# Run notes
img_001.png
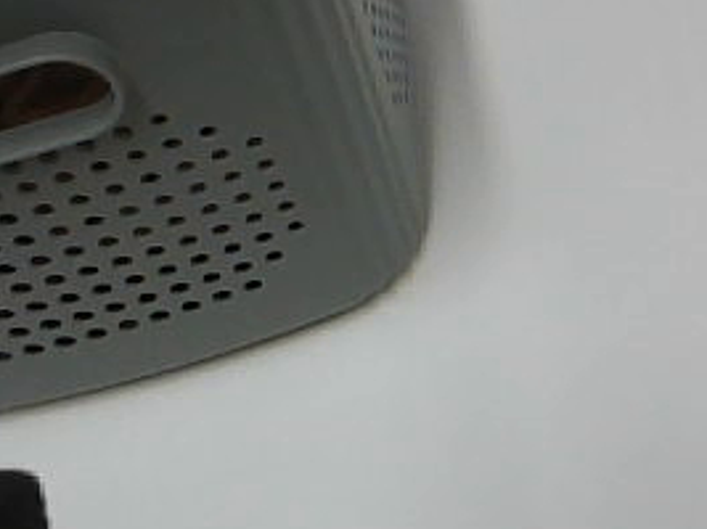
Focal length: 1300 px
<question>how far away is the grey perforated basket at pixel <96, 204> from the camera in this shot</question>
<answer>38.8 cm</answer>
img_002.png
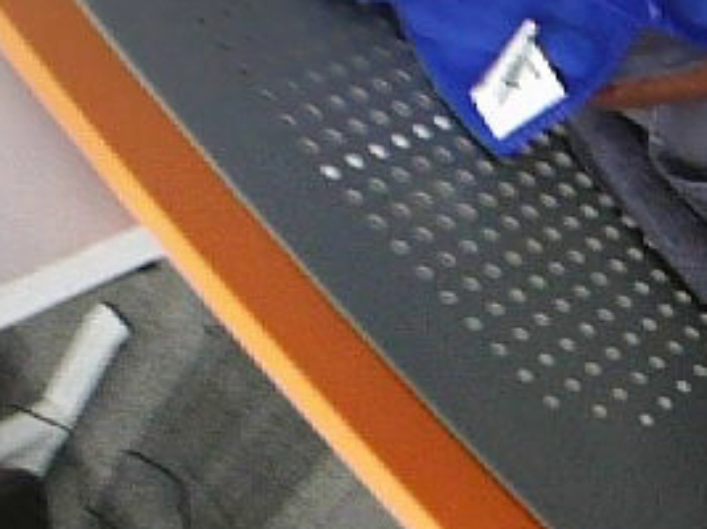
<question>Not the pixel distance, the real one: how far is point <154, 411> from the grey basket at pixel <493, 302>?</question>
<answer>131.6 cm</answer>
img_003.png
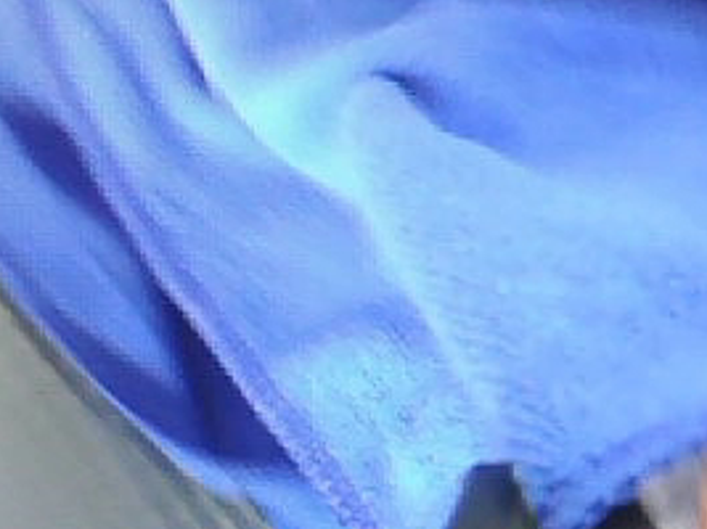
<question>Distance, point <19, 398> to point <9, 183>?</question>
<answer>6.1 cm</answer>
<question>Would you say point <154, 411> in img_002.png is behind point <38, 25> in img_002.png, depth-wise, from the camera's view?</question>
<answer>Yes</answer>
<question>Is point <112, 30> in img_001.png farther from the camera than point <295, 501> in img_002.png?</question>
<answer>No</answer>
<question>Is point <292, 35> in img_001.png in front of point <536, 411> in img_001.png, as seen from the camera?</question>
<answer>Yes</answer>
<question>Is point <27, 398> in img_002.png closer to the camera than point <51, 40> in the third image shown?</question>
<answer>No</answer>
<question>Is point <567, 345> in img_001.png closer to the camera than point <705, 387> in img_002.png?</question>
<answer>No</answer>
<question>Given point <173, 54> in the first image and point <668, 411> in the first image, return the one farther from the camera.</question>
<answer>Point <668, 411> in the first image</answer>
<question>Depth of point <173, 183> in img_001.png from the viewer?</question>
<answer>38.8 cm</answer>
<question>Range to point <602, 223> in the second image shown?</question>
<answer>40.4 cm</answer>
